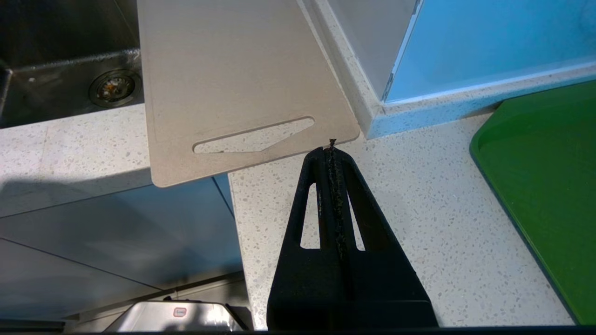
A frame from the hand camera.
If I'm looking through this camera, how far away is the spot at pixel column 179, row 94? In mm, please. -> About 414 mm.
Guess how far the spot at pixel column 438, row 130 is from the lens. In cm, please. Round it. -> About 40 cm.
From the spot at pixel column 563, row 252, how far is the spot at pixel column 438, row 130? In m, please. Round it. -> About 0.19 m.
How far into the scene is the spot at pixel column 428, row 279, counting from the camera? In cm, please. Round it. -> About 30 cm.
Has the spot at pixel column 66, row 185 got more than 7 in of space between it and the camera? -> Yes.
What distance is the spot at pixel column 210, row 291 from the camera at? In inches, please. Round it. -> About 47 in.
